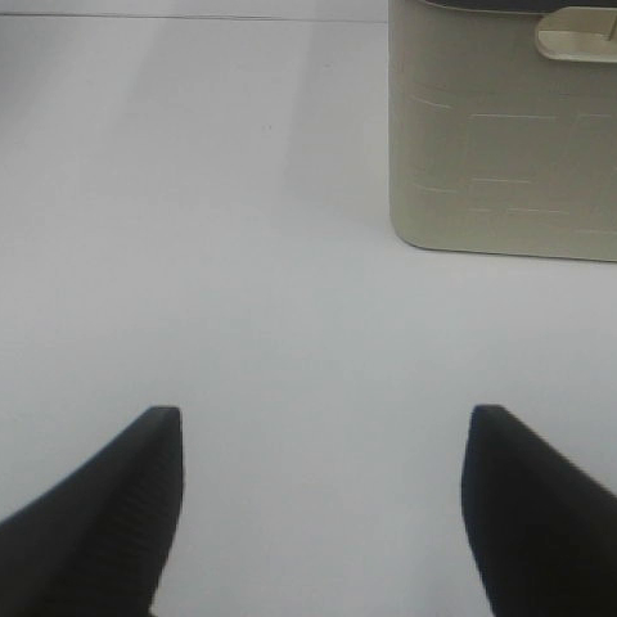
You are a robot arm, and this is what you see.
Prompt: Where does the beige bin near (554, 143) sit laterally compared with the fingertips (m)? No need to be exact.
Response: right 0.14 m

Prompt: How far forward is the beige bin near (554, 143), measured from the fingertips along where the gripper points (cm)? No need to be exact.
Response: 28 cm

